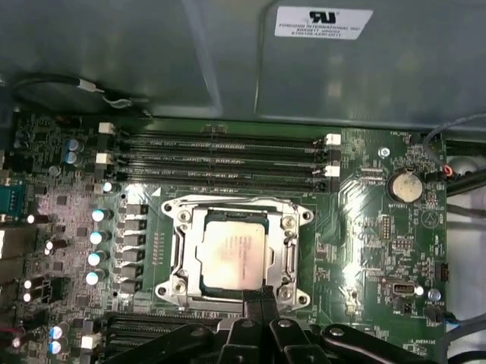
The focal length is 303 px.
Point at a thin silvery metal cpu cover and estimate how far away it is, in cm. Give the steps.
Location: (236, 208)
Edges: (171, 249), (296, 256)
Size in pixels = sqrt((296 - 171)^2 + (256 - 249)^2) = 125 px
Real size: about 8.2 cm
Depth = focal length * real size / size in pixels = 303 * 8.2 / 125 = 19.9 cm
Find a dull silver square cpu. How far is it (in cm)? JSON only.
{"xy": [232, 254], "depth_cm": 19.5}
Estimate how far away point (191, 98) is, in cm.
18.2
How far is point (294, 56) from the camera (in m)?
0.123
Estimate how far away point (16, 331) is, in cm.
18.1
